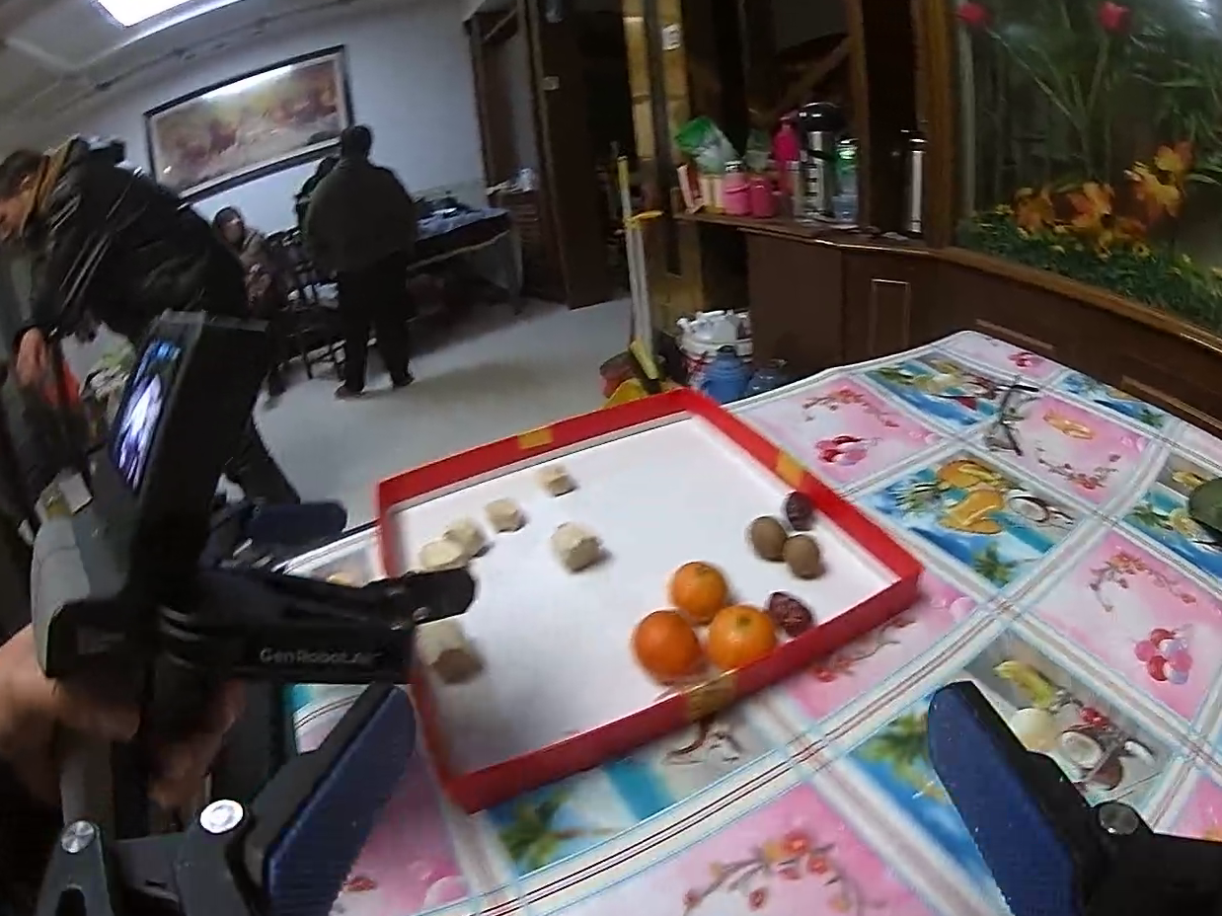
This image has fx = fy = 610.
measured depth of the dark round fruit at (x=787, y=611): 0.29 metres
the small orange at (x=743, y=633) breadth: 0.03 metres
farther from viewpoint the small orange at (x=743, y=633) vs the red-rimmed white tray: the red-rimmed white tray
